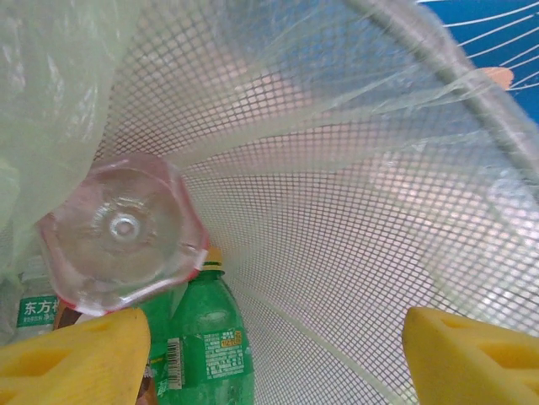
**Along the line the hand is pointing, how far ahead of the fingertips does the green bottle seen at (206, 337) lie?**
Close to 8.9 centimeters.

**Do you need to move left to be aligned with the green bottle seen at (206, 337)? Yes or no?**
yes

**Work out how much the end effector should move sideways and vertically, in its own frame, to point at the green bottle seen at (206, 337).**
Go 4.4 centimeters left and 10.4 centimeters down.

